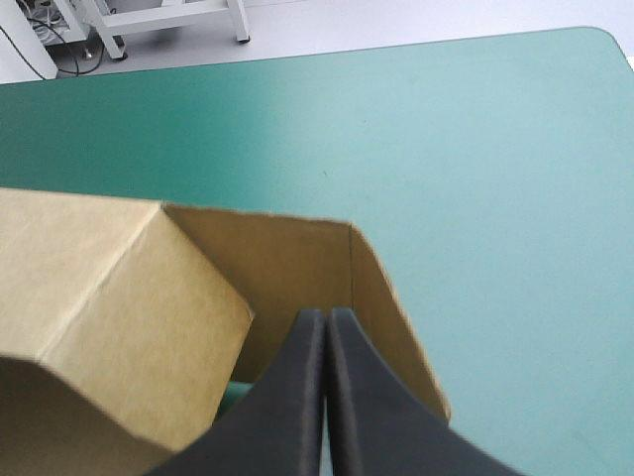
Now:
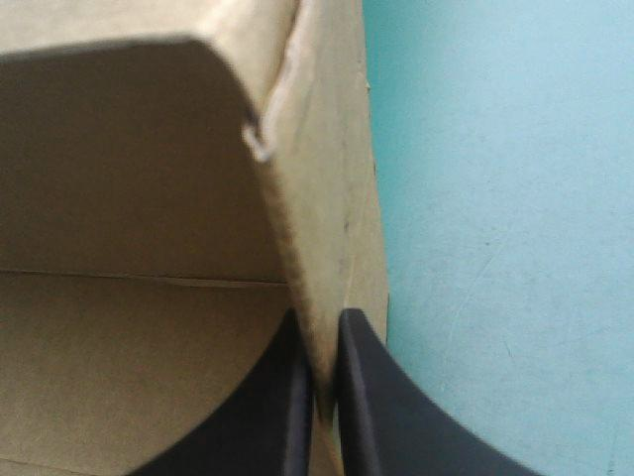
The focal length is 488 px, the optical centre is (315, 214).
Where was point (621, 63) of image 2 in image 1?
[314, 139]
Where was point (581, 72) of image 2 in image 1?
[294, 146]
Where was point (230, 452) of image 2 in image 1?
on the gripper
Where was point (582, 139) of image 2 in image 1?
[294, 181]
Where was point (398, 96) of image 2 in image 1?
[198, 168]
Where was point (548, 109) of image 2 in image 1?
[278, 167]
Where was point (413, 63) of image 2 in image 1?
[206, 148]
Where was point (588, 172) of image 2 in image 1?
[296, 198]
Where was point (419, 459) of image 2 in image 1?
on the gripper
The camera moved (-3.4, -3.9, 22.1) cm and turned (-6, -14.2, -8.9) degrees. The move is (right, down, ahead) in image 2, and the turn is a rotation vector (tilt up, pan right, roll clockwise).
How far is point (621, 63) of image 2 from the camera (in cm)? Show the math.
Match in image 1: (314, 139)
Lens distortion: small
Corrected for the turn = (314, 139) rotated by (6, 14.2, 8.9) degrees = (455, 93)
Parallax in x = 455 - 621 = -166 px
Pixels from centre = 455 - 315 = 140 px
Depth = (focal length × move right - pixels from centre × move ahead) / parallax = (488 × (-3.4) - 140 × 22.1) / (-166) = (-1659.2 - 3094) / (-166) = -4753.2 / (-166) = 28.6 cm
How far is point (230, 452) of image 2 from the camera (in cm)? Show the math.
Match in image 1: it moves with the camera, so can't triangulate
Depth ≈ 6.5 cm
